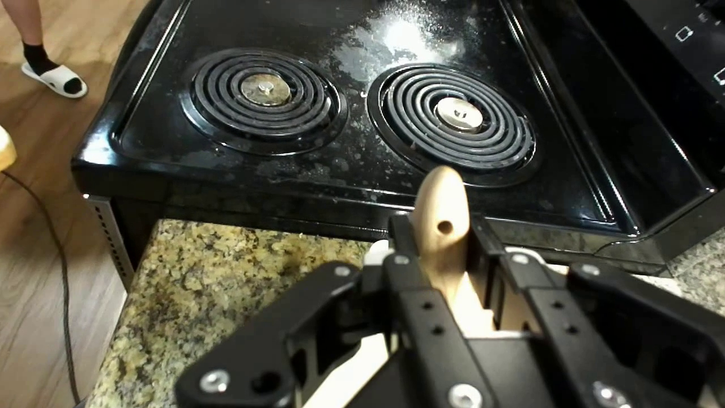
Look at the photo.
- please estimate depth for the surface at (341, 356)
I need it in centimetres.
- About 11.9 centimetres
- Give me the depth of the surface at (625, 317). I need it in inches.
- About 4.3 inches
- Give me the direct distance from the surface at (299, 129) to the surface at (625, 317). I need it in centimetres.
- About 37.1 centimetres
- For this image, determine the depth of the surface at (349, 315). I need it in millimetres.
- About 118 millimetres
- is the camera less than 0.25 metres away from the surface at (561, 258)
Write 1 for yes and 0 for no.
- 0
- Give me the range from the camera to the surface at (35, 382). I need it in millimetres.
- About 1013 millimetres
